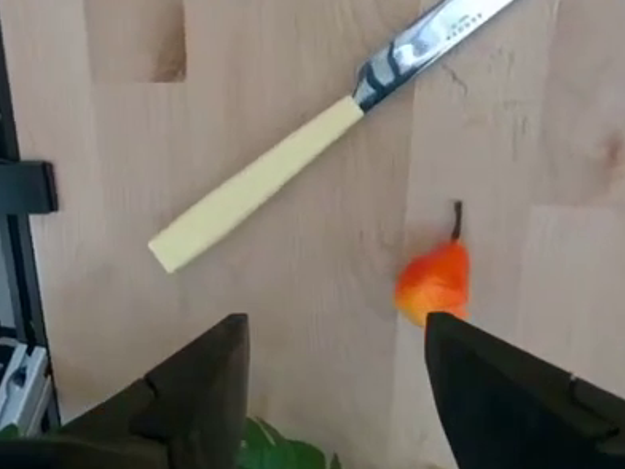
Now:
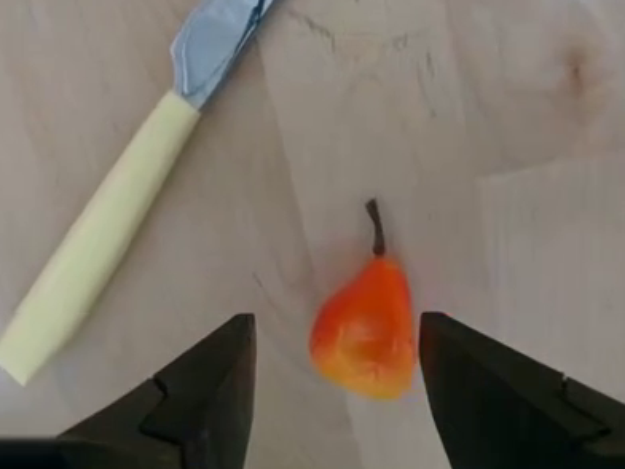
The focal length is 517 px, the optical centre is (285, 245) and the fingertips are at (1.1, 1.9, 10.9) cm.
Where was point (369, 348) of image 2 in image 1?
[440, 296]
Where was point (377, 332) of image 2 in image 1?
[448, 287]
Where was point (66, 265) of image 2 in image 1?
[230, 194]
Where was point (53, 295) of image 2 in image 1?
[213, 212]
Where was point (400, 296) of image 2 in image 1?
[464, 269]
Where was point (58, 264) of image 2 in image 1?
[223, 191]
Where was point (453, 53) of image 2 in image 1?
[540, 121]
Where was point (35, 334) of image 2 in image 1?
[190, 236]
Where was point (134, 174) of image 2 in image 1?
[300, 145]
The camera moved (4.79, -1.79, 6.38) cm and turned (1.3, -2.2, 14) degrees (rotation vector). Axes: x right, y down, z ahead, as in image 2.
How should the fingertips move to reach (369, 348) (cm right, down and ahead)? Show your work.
Match in image 1: (440, 296)
Lens distortion: small
Without the rotation = (440, 296) rotated by (-1.3, 2.2, -14) degrees = (471, 266)
Parallax in x = 471 - 369 = 102 px
Pixels from centre = 471 - 285 = 186 px
Depth = (focal length * move right - pixels from centre * move ahead) / parallax = (517 * 4.79 - 186 * 6.38) / 102 = (2476.43 - 1186.68) / 102 = 1289.75 / 102 = 12.6 cm
Right of the camera = (x - centre x) * depth / focal length = (369 - 285) * 12.6 / 517 = 2.0 cm
Down from the camera = (y - centre y) * depth / focal length = (348 - 245) * 12.6 / 517 = 2.5 cm
From the fingertips = (right, down, depth) - fingertips = (2.0, 2.5, 12.6) - (1.1, 1.9, 10.9) = (0.9, 0.6, 1.7) cm
Between the fingers? maybe
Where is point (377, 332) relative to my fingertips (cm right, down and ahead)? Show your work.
Match in image 1: (448, 287)
Lens distortion: small
Without the rotation = (448, 287) rotated by (-1.3, 2.2, -14) degrees = (477, 256)
Parallax in x = 477 - 377 = 100 px
Pixels from centre = 477 - 285 = 192 px
Depth = (focal length * move right - pixels from centre * move ahead) / parallax = (517 * 4.79 - 192 * 6.38) / 100 = (2476.43 - 1224.96) / 100 = 1251.47 / 100 = 12.5 cm
Right of the camera = (x - centre x) * depth / focal length = (377 - 285) * 12.5 / 517 = 2.2 cm
Down from the camera = (y - centre y) * depth / focal length = (332 - 245) * 12.5 / 517 = 2.1 cm
From the fingertips = (right, down, depth) - fingertips = (2.2, 2.1, 12.5) - (1.1, 1.9, 10.9) = (1.1, 0.2, 1.6) cm
Between the fingers? maybe
